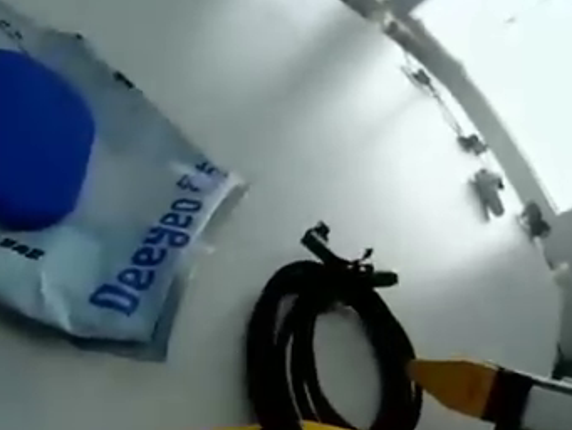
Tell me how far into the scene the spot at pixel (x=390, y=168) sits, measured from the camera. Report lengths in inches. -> 13.5 in, roughly.
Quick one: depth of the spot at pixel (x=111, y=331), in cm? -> Close to 8.4 cm.
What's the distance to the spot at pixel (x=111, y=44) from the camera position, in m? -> I'd say 0.185 m.
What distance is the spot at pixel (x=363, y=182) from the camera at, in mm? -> I'd estimate 281 mm.
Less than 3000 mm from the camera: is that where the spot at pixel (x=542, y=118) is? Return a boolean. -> True
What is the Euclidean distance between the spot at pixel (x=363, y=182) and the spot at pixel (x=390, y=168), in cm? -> roughly 7.6 cm
